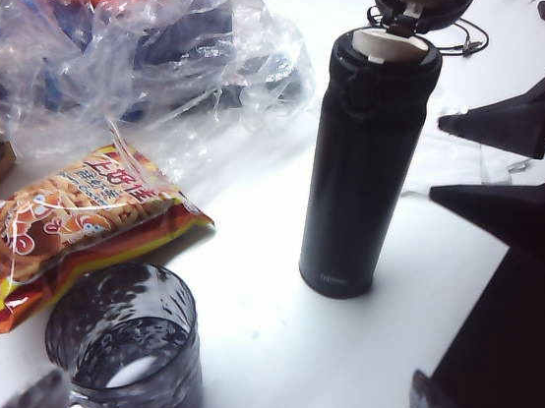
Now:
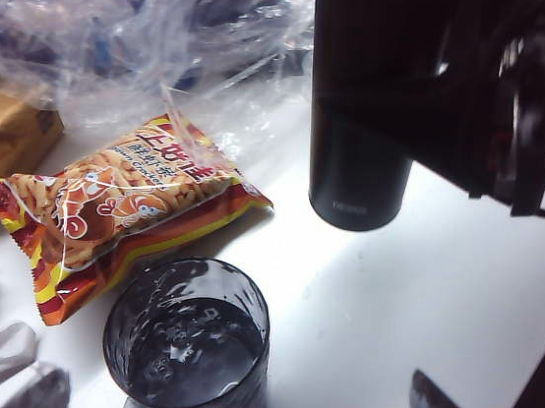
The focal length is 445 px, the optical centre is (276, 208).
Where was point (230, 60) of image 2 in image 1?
[175, 94]
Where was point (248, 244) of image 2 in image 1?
[191, 258]
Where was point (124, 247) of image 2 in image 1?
[69, 262]
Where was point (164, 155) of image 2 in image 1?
[110, 179]
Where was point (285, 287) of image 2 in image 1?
[223, 295]
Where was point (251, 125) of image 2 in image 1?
[190, 151]
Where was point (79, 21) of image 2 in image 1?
[29, 60]
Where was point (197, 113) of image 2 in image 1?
[142, 142]
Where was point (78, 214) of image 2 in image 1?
[26, 233]
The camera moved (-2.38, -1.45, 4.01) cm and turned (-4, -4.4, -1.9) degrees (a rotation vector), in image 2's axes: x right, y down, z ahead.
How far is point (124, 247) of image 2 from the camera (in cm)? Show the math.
In image 1: (69, 262)
Lens distortion: small
Without the rotation = (69, 262) rotated by (4, 4.4, 1.9) degrees = (109, 223)
Parallax in y = 223 - 247 = -24 px
Pixels from centre = 223 - 208 = 15 px
Depth = (focal length * move down - pixels from centre * move ahead) / parallax = (445 * (-1.45) - 15 * 4.01) / (-24) = (-645.25 - 60.15) / (-24) = -705.4 / (-24) = 29.4 cm
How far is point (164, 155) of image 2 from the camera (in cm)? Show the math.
In image 1: (110, 179)
Lens distortion: small
Without the rotation = (110, 179) rotated by (4, 4.4, 1.9) degrees = (148, 144)
Parallax in x = 148 - 164 = -16 px
Pixels from centre = 148 - 276 = -128 px
Depth = (focal length * move right - pixels from centre * move ahead) / parallax = (445 * (-2.38) - (-128) * 4.01) / (-16) = (-1059.1 - (-513.28)) / (-16) = -545.82 / (-16) = 34.1 cm
